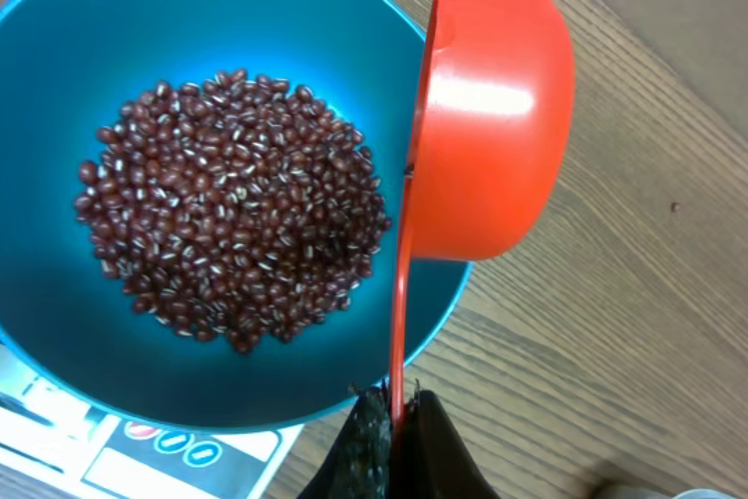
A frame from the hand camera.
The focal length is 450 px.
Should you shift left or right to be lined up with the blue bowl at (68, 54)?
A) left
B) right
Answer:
A
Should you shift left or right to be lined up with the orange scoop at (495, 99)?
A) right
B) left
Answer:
A
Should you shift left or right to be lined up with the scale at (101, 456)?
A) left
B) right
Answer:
A
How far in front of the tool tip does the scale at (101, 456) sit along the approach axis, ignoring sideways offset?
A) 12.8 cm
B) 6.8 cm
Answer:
B
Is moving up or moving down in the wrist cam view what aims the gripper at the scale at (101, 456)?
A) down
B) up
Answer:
A
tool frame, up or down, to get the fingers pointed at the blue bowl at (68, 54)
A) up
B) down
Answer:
A
